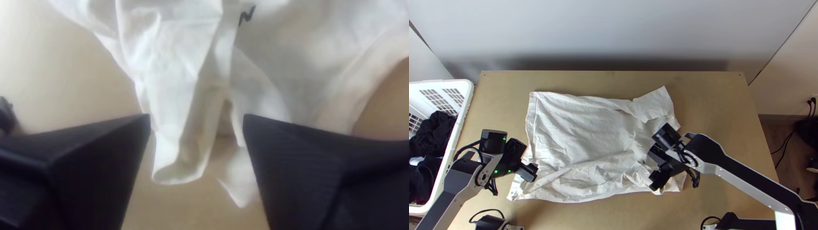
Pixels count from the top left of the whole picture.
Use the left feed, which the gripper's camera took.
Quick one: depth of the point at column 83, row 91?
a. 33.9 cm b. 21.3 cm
b

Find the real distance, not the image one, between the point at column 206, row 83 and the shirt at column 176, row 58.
2.0 cm

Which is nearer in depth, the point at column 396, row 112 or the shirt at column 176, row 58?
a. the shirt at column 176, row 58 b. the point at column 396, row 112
a

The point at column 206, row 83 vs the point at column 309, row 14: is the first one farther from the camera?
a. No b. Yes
a

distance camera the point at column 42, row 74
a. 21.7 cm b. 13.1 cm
a

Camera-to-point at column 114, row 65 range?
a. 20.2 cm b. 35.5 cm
a

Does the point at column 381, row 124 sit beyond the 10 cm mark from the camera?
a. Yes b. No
a

